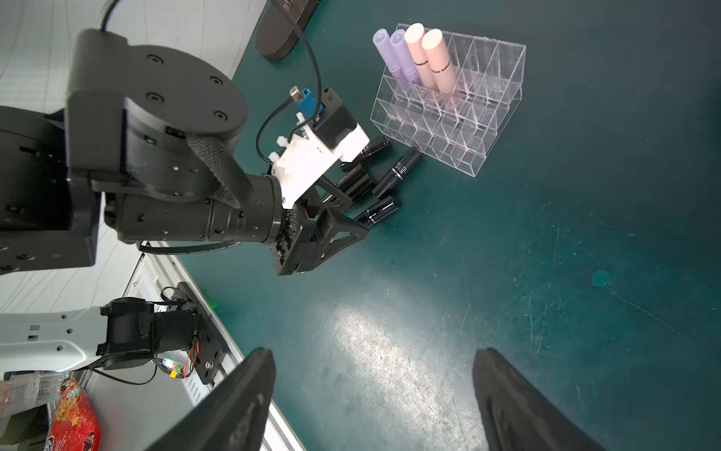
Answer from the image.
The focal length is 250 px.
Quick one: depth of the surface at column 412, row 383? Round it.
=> The camera is 28 cm from the surface at column 412, row 383.
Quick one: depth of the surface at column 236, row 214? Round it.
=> The camera is 19 cm from the surface at column 236, row 214.
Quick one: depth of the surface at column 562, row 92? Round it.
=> The camera is 27 cm from the surface at column 562, row 92.
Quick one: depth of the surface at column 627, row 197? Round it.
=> The camera is 22 cm from the surface at column 627, row 197.
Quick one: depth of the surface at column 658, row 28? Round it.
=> The camera is 24 cm from the surface at column 658, row 28.
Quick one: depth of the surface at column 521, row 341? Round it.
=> The camera is 24 cm from the surface at column 521, row 341.
